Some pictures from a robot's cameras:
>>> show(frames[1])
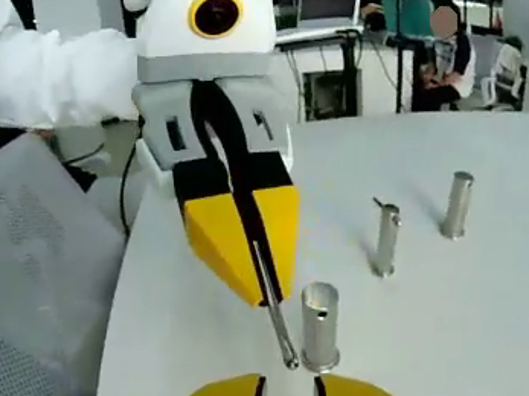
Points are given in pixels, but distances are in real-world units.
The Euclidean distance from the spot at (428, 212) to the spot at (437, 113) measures 17 inches.
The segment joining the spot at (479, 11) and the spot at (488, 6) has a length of 8 inches.
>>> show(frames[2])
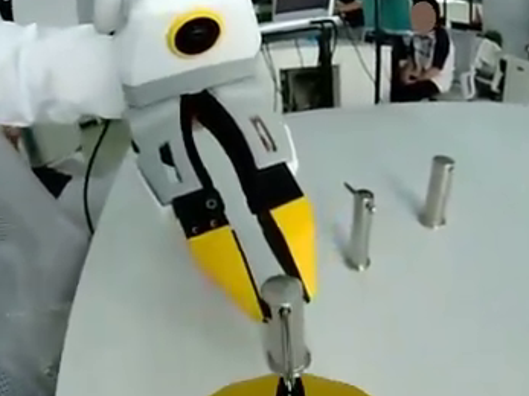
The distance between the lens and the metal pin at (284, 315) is 5 inches.
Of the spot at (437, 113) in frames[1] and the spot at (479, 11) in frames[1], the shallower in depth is the spot at (437, 113) in frames[1].
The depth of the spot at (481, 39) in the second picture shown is 94 inches.
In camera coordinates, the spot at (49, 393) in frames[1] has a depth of 7 inches.
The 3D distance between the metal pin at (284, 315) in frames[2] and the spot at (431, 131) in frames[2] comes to 18 inches.
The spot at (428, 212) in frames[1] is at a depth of 12 inches.
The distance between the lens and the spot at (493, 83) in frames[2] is 105 inches.
